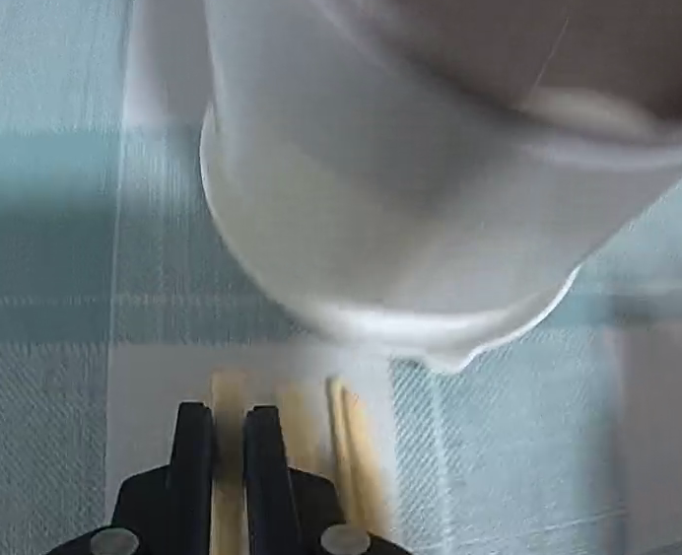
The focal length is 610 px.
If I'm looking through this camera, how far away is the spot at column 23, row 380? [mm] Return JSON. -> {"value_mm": 142}
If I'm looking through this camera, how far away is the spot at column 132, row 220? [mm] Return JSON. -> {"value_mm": 167}
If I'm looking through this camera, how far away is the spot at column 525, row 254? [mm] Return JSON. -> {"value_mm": 133}
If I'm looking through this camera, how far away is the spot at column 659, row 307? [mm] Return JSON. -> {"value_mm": 194}
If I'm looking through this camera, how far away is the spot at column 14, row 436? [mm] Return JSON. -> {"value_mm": 136}
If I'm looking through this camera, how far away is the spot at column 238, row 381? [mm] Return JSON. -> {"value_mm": 153}
